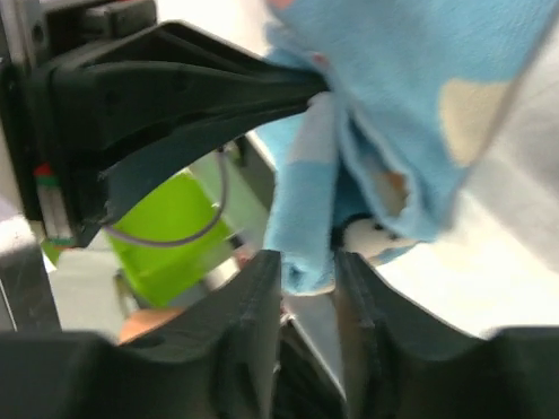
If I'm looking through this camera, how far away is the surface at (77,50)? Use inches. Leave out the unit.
5.8
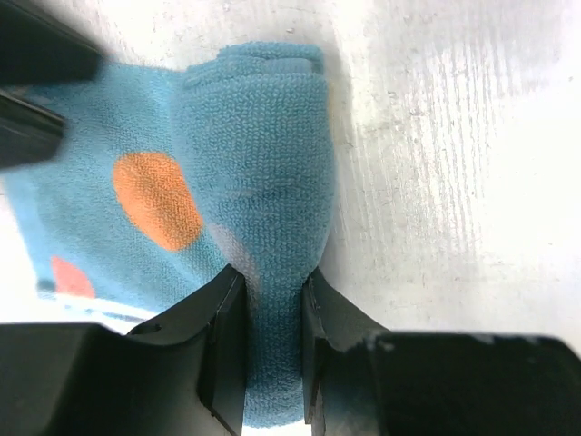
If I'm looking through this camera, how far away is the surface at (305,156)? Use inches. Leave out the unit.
5.1
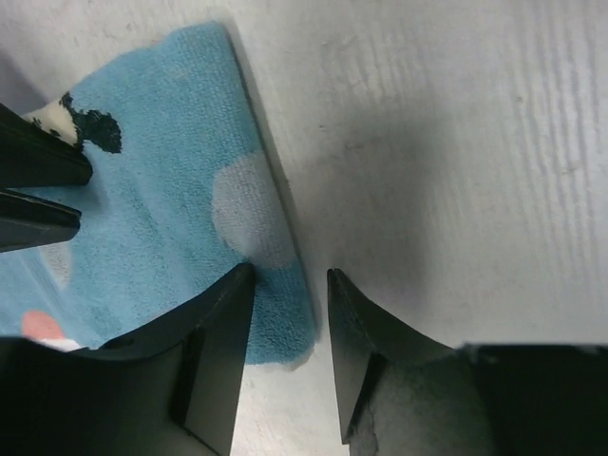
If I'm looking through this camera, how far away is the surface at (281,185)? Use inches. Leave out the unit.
5.6
